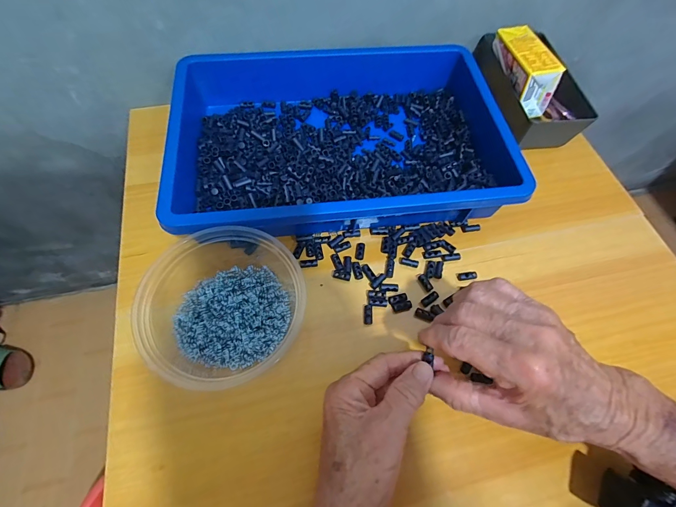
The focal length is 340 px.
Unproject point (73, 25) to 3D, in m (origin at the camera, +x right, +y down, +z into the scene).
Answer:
(-0.280, -0.242, 0.355)

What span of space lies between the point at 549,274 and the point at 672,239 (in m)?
1.011

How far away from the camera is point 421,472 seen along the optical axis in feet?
0.907

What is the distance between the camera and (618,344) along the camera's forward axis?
1.096 ft

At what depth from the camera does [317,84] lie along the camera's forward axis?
0.493 meters

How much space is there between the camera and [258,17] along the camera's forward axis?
0.387m

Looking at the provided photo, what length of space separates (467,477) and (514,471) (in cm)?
4.0

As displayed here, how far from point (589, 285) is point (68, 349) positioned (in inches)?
39.05

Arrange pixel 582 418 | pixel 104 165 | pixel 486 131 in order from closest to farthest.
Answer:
pixel 582 418, pixel 486 131, pixel 104 165

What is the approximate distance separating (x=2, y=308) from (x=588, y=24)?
131.3cm

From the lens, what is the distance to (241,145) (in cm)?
39.0

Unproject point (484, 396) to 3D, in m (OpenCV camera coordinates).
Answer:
(0.101, 0.099, 0.231)

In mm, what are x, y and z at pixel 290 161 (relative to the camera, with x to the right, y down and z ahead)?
(-54, -105, 382)

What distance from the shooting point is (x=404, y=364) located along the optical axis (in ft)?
0.841

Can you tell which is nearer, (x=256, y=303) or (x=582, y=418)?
(x=582, y=418)

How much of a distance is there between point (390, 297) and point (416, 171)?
0.151 meters

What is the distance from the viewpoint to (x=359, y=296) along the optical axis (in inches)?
13.47

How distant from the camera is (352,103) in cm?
44.8

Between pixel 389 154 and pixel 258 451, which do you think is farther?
pixel 389 154

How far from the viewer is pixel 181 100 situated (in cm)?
36.7

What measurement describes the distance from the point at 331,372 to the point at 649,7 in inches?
27.58

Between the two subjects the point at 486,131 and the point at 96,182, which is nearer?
the point at 486,131

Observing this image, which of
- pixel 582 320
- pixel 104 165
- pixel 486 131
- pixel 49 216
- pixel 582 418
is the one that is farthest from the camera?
pixel 49 216
